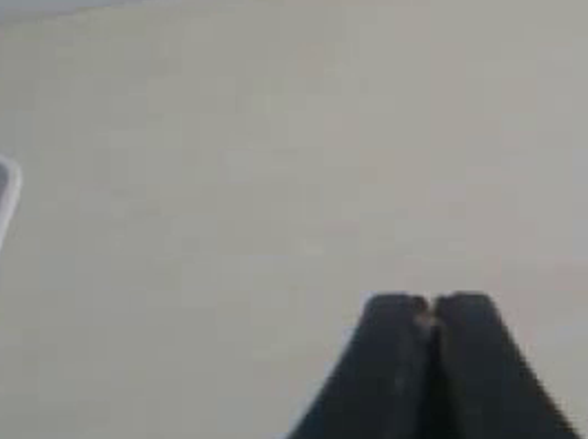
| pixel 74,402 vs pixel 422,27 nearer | Pixel 74,402. |
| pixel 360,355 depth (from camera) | 102 mm. |
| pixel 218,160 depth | 523 mm. |
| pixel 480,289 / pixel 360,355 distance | 321 mm. |
